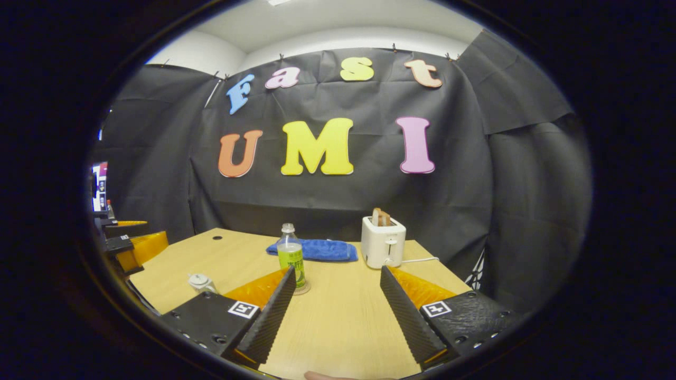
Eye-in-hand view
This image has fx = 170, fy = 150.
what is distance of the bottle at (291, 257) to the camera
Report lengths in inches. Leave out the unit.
14.5
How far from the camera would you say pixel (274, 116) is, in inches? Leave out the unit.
33.4
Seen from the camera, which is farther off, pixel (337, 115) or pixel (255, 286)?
pixel (337, 115)
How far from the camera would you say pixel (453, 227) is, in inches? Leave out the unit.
26.7
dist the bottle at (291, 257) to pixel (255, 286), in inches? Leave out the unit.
11.5
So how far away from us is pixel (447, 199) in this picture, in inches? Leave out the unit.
27.0
